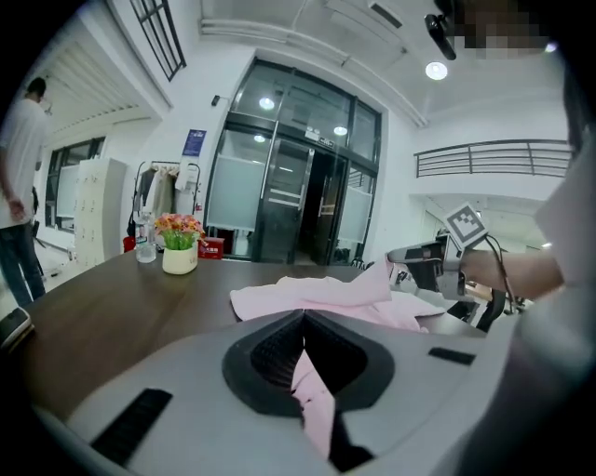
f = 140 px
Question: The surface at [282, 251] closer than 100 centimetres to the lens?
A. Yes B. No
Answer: B. No

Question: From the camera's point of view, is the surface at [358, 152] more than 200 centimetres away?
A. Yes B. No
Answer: A. Yes

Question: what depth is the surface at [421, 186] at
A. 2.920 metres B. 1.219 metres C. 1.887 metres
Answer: A. 2.920 metres

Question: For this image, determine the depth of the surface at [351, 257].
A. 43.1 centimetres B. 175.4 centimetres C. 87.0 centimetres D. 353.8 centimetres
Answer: D. 353.8 centimetres

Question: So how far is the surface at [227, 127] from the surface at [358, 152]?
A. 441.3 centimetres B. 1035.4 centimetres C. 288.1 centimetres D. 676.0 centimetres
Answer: C. 288.1 centimetres

